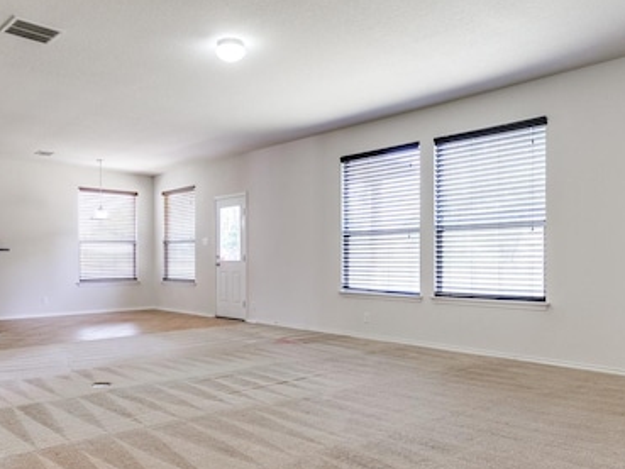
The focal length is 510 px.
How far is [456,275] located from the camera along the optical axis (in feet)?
19.4

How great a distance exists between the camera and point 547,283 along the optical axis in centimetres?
524

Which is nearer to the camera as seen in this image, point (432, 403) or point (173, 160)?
point (432, 403)

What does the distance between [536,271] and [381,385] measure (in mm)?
2196

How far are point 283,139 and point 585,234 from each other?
433cm

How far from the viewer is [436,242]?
6085 millimetres

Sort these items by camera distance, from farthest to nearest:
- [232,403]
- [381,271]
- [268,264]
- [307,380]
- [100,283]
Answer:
[100,283] → [268,264] → [381,271] → [307,380] → [232,403]

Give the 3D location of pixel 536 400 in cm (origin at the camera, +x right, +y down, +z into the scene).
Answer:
(161, 122, 383)

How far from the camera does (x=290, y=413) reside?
3377 millimetres

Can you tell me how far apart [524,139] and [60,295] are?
8204 millimetres

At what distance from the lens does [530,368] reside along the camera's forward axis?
4952 millimetres

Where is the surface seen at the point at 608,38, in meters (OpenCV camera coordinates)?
(2.36, -1.56, 4.41)

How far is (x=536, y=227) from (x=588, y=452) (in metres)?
2.92

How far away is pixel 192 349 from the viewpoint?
5.72m

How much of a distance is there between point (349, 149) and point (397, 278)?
188 cm

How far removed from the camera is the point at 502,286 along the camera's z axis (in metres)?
5.57

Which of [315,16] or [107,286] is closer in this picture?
[315,16]

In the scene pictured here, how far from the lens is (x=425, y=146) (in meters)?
6.20

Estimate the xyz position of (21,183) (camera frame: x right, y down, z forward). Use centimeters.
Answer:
(-529, -91, 890)

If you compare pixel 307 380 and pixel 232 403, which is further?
pixel 307 380

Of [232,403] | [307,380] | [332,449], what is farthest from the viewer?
[307,380]

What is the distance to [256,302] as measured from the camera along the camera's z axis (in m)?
8.31

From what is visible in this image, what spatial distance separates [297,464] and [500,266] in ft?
12.3
